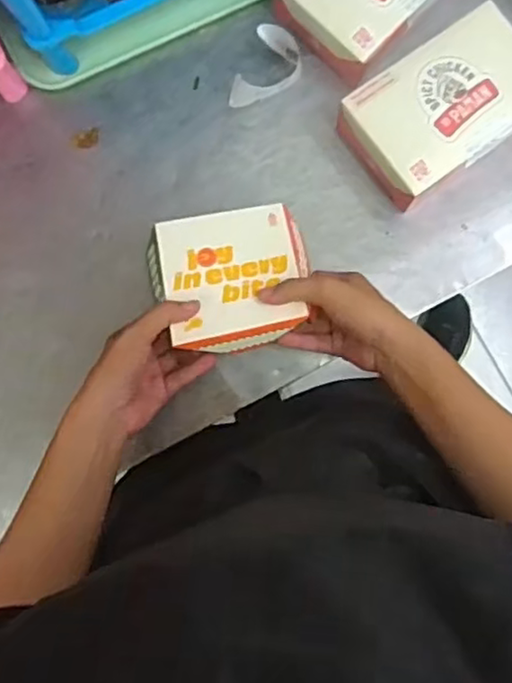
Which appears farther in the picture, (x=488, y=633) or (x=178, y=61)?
(x=178, y=61)

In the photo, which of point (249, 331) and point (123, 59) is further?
point (123, 59)

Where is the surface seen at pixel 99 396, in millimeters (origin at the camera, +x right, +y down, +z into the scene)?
(-111, 36, 502)

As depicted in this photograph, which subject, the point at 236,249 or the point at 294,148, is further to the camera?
the point at 294,148

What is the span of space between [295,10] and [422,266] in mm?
266

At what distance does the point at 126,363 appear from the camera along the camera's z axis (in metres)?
0.510

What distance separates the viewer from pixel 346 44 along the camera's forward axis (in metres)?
0.558

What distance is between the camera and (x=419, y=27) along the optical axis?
608 mm

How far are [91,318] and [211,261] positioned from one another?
135mm

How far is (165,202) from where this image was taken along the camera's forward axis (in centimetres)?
62.9

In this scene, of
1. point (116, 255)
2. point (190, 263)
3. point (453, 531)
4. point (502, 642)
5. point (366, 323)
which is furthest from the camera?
point (116, 255)

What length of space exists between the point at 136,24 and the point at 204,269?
0.257 m

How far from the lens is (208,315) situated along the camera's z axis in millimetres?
533

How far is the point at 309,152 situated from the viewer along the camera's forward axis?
62.7cm

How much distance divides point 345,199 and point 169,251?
0.182 m

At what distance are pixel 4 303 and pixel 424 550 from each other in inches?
18.51

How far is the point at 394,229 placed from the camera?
614 mm

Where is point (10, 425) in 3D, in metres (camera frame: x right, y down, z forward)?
(-0.203, 0.066, 0.597)

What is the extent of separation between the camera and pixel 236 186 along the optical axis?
2.078 ft

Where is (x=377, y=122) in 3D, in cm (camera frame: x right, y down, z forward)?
(10.7, -19.3, 55.4)

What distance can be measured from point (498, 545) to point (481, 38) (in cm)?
47.5

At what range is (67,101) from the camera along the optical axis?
2.054 ft

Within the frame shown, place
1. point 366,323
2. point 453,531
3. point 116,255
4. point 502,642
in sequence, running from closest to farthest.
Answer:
1. point 502,642
2. point 453,531
3. point 366,323
4. point 116,255
